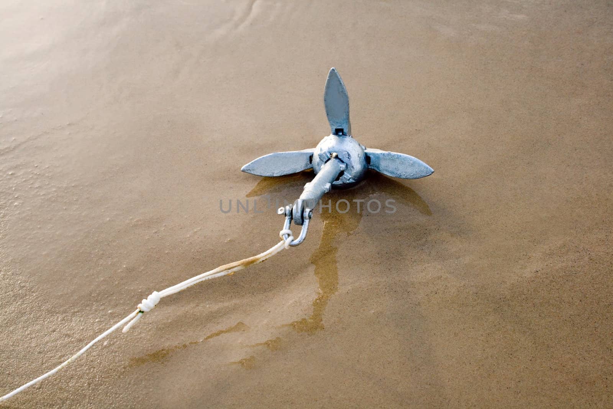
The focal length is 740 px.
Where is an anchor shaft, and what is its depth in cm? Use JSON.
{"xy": [317, 189], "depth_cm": 84.6}
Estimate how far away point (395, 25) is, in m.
1.28
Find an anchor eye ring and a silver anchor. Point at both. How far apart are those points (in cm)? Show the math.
Anchor eye ring: pixel (289, 222), depth ~ 83.9 cm
Silver anchor: pixel (333, 159), depth ~ 92.8 cm
Difference in the image plane ~ 9.3 cm
Depth difference = 92.8 - 83.9 = 8.9 cm
Distance = sqrt(difference in the image plane**2 + depth difference**2) = sqrt(9.3**2 + 8.9**2) = 12.9 cm
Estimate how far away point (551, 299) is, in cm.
84.1
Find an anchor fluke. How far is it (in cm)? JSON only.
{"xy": [280, 163], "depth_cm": 98.0}
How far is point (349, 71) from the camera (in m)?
1.20
